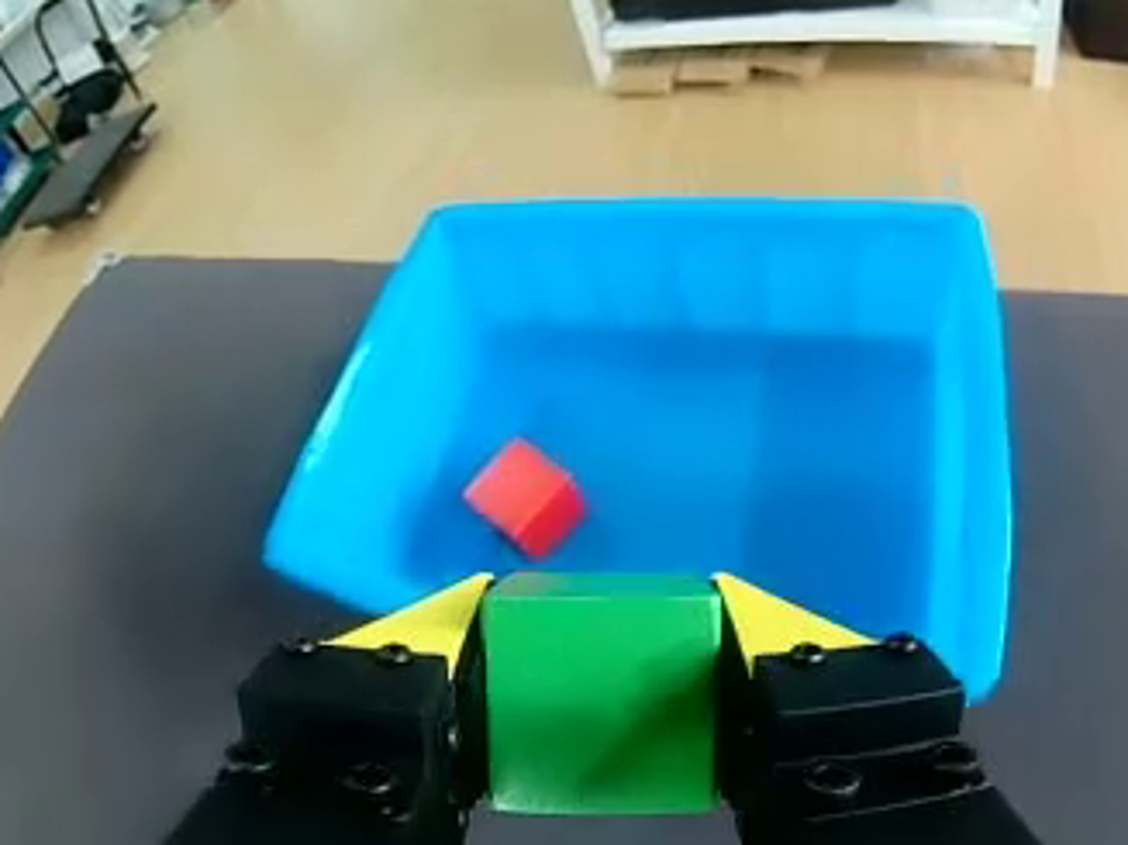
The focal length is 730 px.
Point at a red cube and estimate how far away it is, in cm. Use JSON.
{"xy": [529, 501], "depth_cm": 25.5}
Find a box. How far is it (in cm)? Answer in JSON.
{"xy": [701, 253], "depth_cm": 28.5}
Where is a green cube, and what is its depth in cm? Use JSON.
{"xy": [601, 694], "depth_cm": 8.9}
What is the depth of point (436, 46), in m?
2.201
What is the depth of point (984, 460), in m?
0.188
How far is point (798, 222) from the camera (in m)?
0.260
